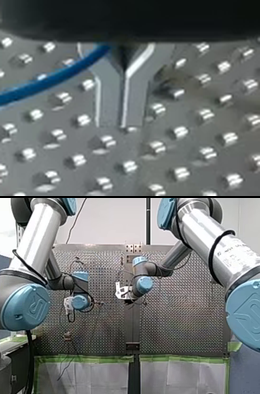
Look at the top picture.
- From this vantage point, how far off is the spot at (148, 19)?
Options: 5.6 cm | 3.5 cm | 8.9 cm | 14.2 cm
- 8.9 cm
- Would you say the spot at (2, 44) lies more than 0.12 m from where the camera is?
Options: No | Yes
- Yes
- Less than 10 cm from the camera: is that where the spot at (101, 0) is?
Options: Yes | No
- Yes
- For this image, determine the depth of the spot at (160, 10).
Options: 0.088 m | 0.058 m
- 0.088 m
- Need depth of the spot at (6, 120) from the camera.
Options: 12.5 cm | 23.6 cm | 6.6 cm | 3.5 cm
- 23.6 cm
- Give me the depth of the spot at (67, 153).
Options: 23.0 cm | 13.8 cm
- 23.0 cm
